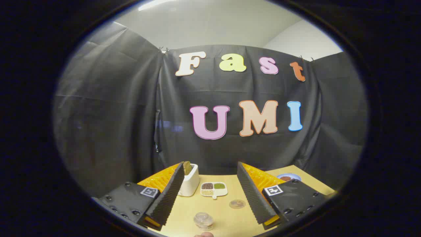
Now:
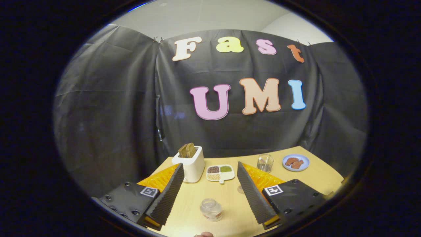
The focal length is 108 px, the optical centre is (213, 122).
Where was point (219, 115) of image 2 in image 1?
[217, 135]
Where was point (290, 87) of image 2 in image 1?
[288, 109]
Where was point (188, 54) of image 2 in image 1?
[191, 70]
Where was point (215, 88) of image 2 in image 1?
[214, 109]
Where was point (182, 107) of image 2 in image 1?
[181, 124]
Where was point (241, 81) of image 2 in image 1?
[241, 103]
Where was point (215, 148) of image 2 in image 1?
[210, 165]
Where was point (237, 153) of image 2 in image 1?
[232, 171]
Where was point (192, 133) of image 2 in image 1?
[189, 150]
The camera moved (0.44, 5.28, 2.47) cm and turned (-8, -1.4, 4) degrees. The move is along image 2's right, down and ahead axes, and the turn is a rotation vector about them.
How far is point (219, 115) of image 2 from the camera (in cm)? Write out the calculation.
Same point in image 1: (217, 135)
Lens distortion: small
Corrected for the turn = (217, 135) rotated by (8, 1.4, -4) degrees = (220, 119)
Parallax in y = 119 − 115 = 4 px, too small to triangulate
Depth by eye ≈ 80.5 cm
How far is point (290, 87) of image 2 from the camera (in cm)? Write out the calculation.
Same point in image 1: (288, 109)
Lens distortion: too large to triangulate
Depth by eye ≈ 73.8 cm
